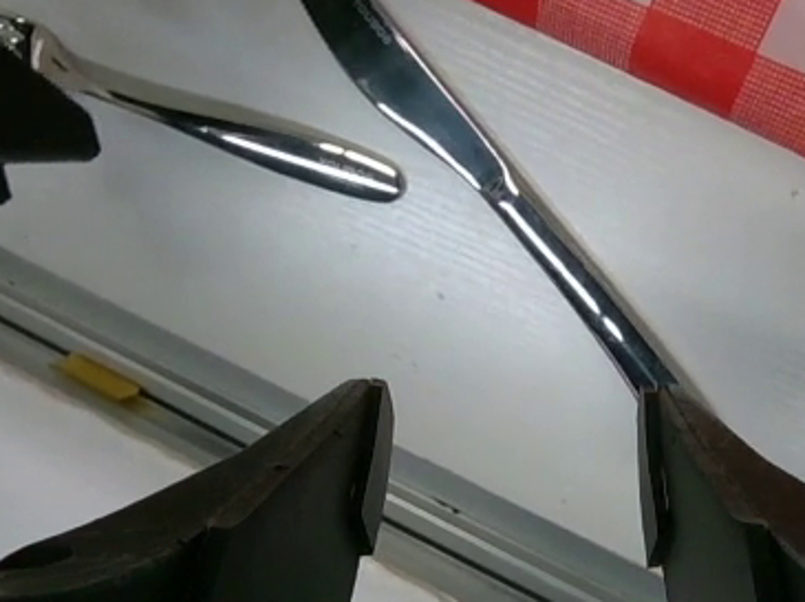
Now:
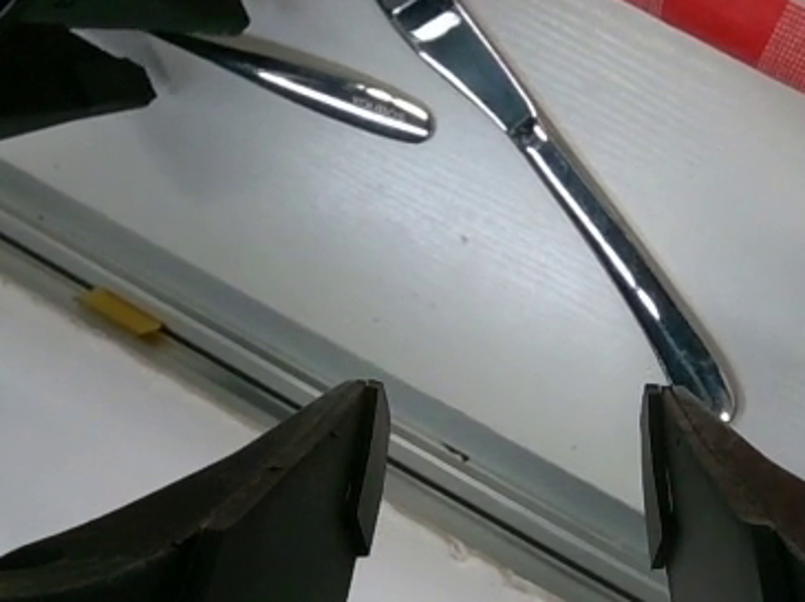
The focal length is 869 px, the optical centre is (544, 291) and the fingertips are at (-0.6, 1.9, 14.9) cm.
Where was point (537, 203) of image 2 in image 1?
[512, 259]
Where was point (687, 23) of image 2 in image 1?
[655, 77]
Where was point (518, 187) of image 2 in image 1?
[493, 243]
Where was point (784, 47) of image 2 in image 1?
[754, 100]
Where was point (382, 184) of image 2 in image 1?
[353, 243]
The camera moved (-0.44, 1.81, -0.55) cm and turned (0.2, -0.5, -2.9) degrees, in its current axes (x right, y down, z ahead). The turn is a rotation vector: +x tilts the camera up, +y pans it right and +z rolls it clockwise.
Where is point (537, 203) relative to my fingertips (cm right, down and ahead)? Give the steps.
In image 1: (512, 259)
Lens distortion: small
Without the rotation = (512, 259) rotated by (-0.2, 0.5, 2.9) degrees = (521, 261)
Disparity in y = 261 − 203 = 58 px
Pixels from centre = 261 − 291 = -30 px
Depth = (focal length × move down − pixels from centre × move ahead) ÷ disparity = (869 × 1.81 − (-30) × (-0.55)) ÷ 58 = (1572.89 − 16.5) ÷ 58 = 1556.39 ÷ 58 = 26.8 cm
Right of the camera = (x − centre x) × depth ÷ focal length = (537 − 544) × 26.8 ÷ 869 = -0.2 cm
Down from the camera = (y − centre y) × depth ÷ focal length = (203 − 291) × 26.8 ÷ 869 = -2.7 cm
Offset = (right, down, depth) − fingertips = (-0.2, -2.7, 26.8) − (-0.6, 1.9, 14.9) = (0.4, -4.6, 11.9) cm
Between the fingers? no
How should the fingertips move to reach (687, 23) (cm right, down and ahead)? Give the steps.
In image 1: (655, 77)
Lens distortion: small
Without the rotation = (655, 77) rotated by (-0.2, 0.5, 2.9) degrees = (673, 86)
Disparity in y = 86 − 23 = 63 px
Pixels from centre = 86 − 291 = -205 px
Depth = (focal length × move down − pixels from centre × move ahead) ÷ disparity = (869 × 1.81 − (-205) × (-0.55)) ÷ 63 = (1572.89 − 112.75) ÷ 63 = 1460.14 ÷ 63 = 23.2 cm
Right of the camera = (x − centre x) × depth ÷ focal length = (687 − 544) × 23.2 ÷ 869 = 3.8 cm
Down from the camera = (y − centre y) × depth ÷ focal length = (23 − 291) × 23.2 ÷ 869 = -7.2 cm
Offset = (right, down, depth) − fingertips = (3.8, -7.2, 23.2) − (-0.6, 1.9, 14.9) = (4.4, -9.1, 8.3) cm
Between the fingers? no
